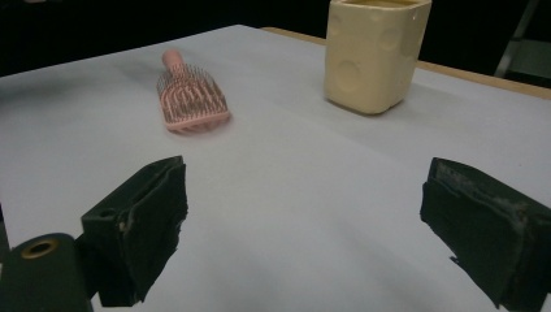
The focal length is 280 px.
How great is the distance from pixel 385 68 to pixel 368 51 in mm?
24

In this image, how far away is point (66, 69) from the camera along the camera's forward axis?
0.467m

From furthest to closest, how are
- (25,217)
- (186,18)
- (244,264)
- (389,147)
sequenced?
(186,18), (389,147), (25,217), (244,264)

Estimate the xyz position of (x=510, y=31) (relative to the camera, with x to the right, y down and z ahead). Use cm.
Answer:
(114.9, -60.5, 137.2)

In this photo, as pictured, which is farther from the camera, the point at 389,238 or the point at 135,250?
the point at 389,238

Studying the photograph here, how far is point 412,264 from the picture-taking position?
0.170 metres

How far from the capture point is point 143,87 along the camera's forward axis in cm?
39.6

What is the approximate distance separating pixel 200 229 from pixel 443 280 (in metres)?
0.154

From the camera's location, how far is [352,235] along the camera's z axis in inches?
7.39

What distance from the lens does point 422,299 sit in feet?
0.502

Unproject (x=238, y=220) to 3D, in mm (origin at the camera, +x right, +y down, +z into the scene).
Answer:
(-26, 46, 202)

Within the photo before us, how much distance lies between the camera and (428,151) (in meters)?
0.260

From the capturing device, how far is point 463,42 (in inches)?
60.13

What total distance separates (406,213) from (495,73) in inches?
65.01

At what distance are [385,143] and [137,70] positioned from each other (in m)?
0.395

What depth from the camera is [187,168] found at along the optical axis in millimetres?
250

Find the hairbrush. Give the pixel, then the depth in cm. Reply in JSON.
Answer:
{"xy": [190, 98], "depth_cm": 32.0}

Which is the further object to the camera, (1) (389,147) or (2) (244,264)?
(1) (389,147)
